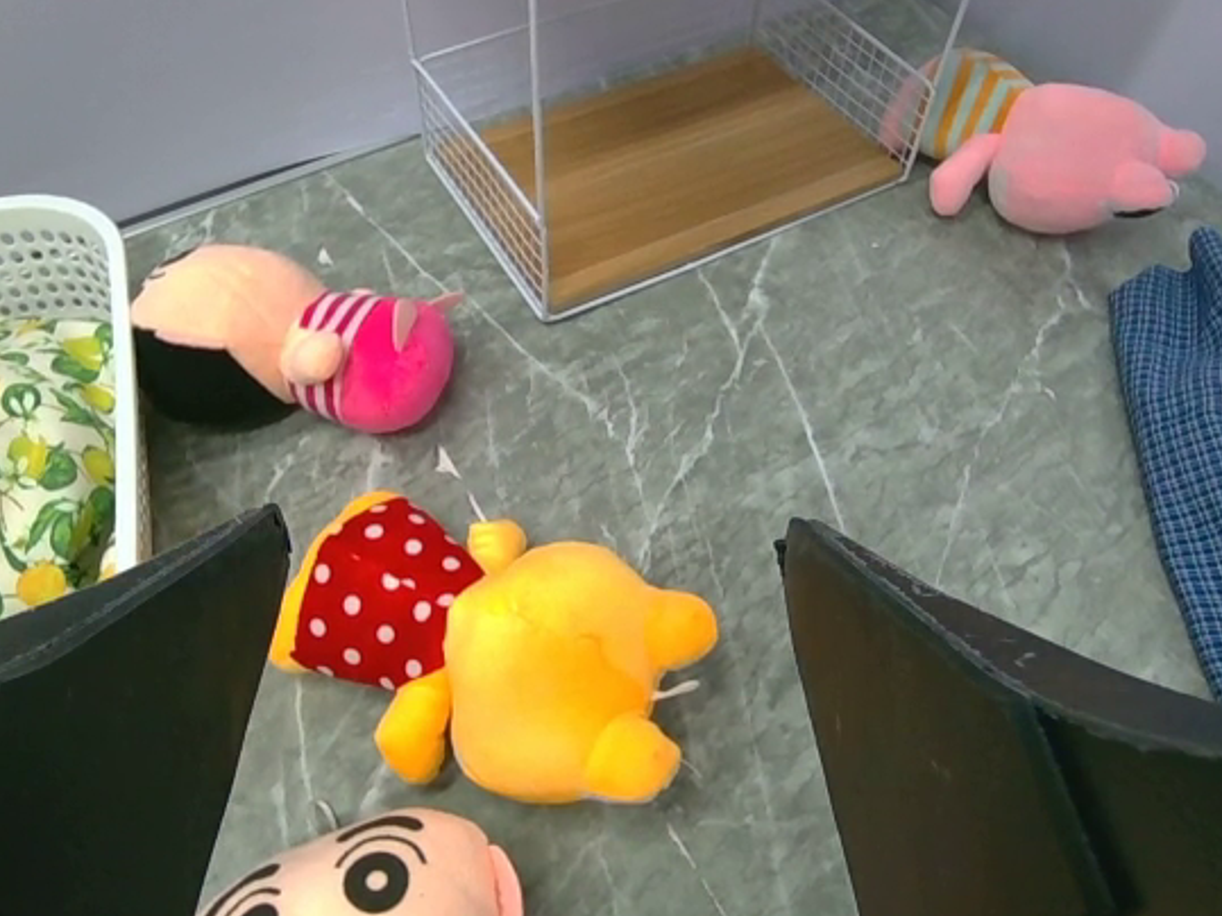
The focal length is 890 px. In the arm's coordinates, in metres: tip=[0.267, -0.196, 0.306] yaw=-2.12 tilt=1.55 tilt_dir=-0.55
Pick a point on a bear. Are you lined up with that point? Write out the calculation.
Bear: at (527, 651)
Spot straight below the gripper: (548, 893)
Error right in the picture ≈ -0.010 m
Error up in the picture ≈ 0.072 m
Picture right, in the arm's axes = (cos(yaw), sin(yaw)) = (cos(-2.12), sin(-2.12)) = (-0.522, -0.853)
Picture up, in the arm's axes = (-sin(yaw), cos(yaw)) = (0.853, -0.522)
Move = error right · picture right + error up · picture up = -0.010 · (-0.522, -0.853) + 0.072 · (0.853, -0.522) = (0.067, -0.029) m
Goal = tip + move = (0.267, -0.196) + (0.067, -0.029) = (0.334, -0.225) m
Distance to move = √(0.067² + (-0.029)²) = 0.073 m
Lined up (within 0.02 m)? 0.073 ≥ 0.02, so no
